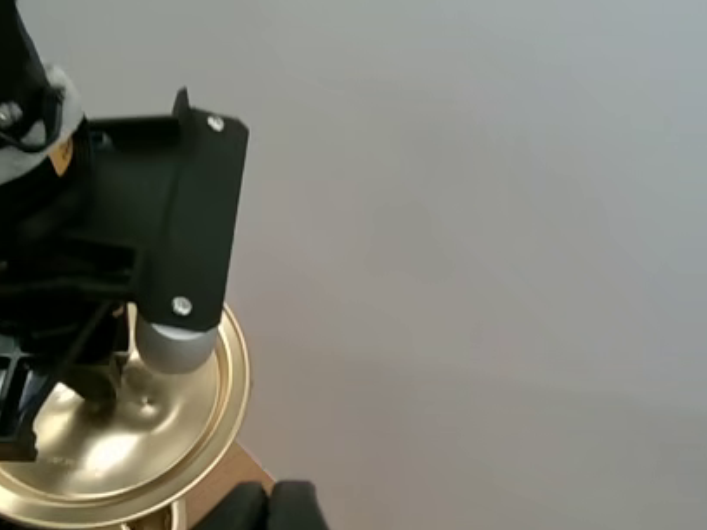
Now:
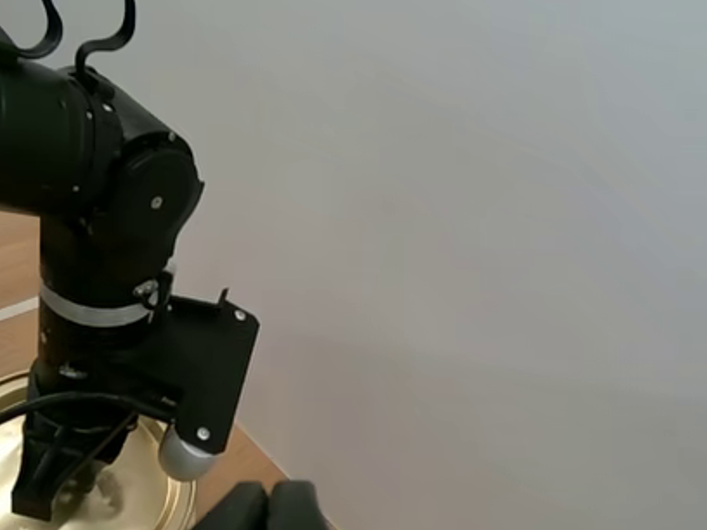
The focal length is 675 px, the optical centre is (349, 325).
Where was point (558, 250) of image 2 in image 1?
[547, 257]
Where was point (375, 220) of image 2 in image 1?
[365, 228]
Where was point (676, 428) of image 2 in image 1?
[665, 434]
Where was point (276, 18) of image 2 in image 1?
[265, 27]
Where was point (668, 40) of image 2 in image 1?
[652, 50]
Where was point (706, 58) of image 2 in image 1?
[690, 67]
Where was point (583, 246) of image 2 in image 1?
[571, 253]
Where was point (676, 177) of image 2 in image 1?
[662, 185]
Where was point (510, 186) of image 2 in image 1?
[498, 194]
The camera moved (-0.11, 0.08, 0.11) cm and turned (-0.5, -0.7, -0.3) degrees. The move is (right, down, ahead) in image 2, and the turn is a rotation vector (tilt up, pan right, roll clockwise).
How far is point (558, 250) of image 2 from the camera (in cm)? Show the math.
In image 1: (547, 257)
Lens distortion: small
Without the rotation = (547, 257) rotated by (0.5, 0.7, 0.3) degrees = (557, 252)
Shift in y = 252 - 250 = 2 px, too small to triangulate
Depth by eye ~ 41.5 cm
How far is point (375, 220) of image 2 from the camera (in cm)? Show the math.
In image 1: (365, 228)
Lens distortion: small
Without the rotation = (365, 228) rotated by (0.5, 0.7, 0.3) degrees = (374, 222)
Shift in y = 222 - 220 = 2 px, too small to triangulate
Depth by eye ~ 48.7 cm
